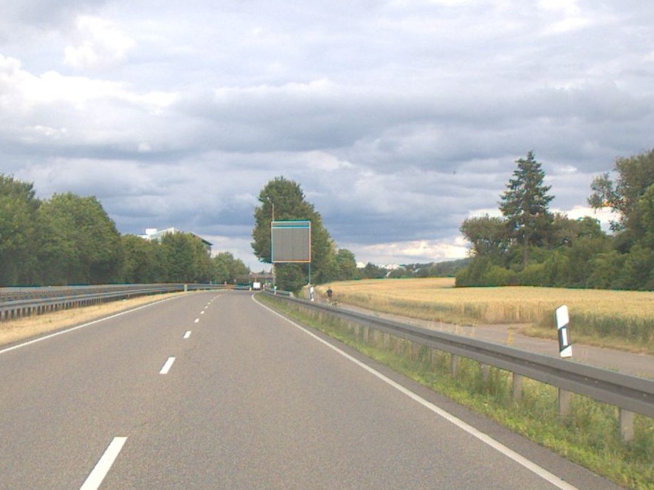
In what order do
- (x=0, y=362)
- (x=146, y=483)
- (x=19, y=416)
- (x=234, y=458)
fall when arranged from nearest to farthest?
(x=146, y=483) < (x=234, y=458) < (x=19, y=416) < (x=0, y=362)

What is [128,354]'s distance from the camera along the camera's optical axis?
23.9 metres

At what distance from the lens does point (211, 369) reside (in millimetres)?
20312

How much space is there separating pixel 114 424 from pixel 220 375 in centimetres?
682

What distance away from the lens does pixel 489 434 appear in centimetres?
1211

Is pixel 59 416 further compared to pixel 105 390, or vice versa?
pixel 105 390

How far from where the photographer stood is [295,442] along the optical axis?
1109cm

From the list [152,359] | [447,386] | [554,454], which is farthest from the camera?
[152,359]

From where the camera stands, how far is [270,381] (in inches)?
710

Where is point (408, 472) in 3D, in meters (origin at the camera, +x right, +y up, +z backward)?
(0.65, -1.76, -9.46)

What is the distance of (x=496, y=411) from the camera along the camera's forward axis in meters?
13.9

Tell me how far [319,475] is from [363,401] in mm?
5948

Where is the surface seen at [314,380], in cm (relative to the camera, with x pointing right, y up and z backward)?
(-20, -205, -1848)

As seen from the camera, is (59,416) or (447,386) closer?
(59,416)

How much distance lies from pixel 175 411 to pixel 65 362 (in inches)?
324

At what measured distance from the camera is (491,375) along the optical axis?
1704cm

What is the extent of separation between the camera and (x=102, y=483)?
8.67 m

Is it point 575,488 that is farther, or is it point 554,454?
point 554,454

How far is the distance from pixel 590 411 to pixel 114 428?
5162 millimetres

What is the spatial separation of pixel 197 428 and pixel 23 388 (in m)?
5.07

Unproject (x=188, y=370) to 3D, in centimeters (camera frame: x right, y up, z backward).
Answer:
(-238, -207, -1989)

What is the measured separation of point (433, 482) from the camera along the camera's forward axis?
29.5 ft

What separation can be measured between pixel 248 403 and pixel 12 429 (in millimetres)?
3612
